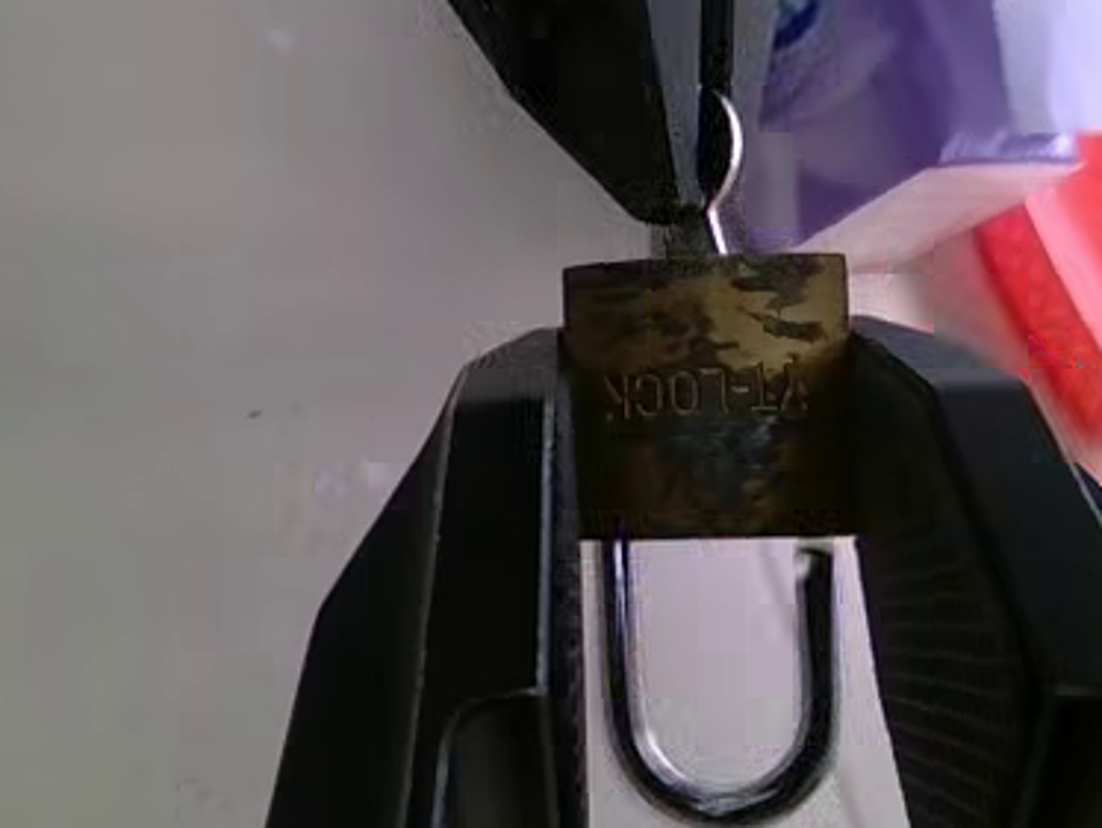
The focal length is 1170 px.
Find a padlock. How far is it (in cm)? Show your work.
Location: (705, 363)
Endpoints: (703, 256), (710, 533)
Size in the image = sqrt((710 - 703)**2 + (533 - 256)**2) = 277 px
True size ~ 2.2 cm
Distance = focal length * true size / size in the image = 1170 * 2.2 / 277 = 9.3 cm
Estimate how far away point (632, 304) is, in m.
0.093
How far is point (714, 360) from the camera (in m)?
0.091
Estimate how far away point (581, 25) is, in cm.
9.6
